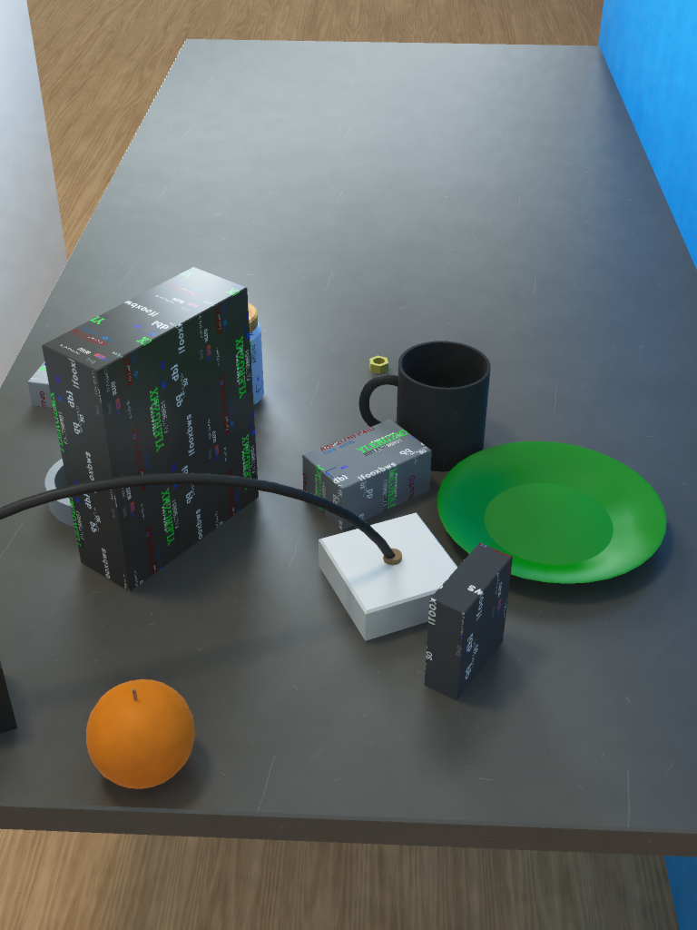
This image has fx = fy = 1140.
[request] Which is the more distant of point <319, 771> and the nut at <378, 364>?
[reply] nut at <378, 364>
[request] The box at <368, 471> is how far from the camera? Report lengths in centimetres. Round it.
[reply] 102
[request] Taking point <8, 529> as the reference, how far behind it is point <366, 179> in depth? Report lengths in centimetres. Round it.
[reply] 64
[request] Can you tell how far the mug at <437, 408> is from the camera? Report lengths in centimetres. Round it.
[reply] 106
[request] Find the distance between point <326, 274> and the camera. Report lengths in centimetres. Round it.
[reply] 143
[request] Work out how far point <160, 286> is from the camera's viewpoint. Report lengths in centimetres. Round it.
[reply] 94
